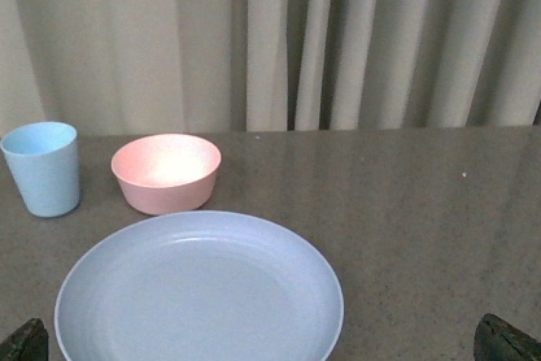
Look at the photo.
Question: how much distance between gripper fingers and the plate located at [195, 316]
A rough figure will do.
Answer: The gap is 13 in.

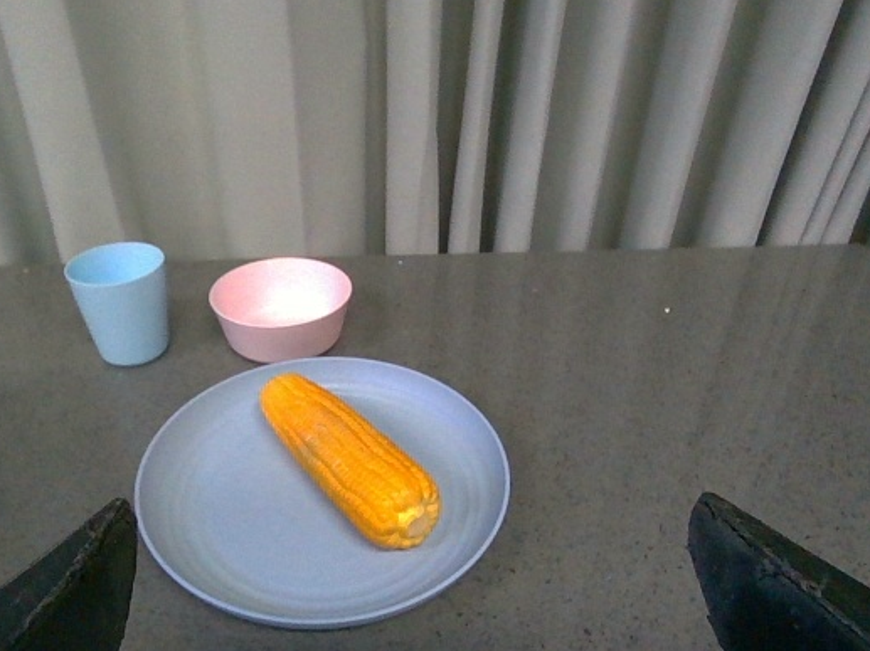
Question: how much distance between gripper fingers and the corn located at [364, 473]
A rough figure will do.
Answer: The gap is 11 in.

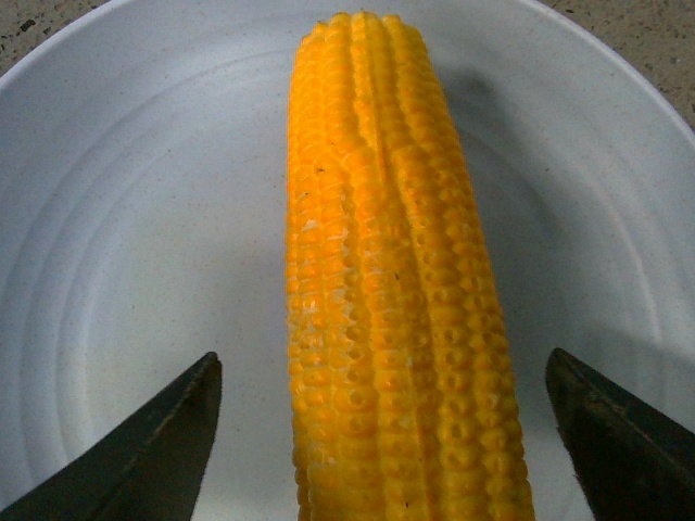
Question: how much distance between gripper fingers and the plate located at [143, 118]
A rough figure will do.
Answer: The gap is 4 in.

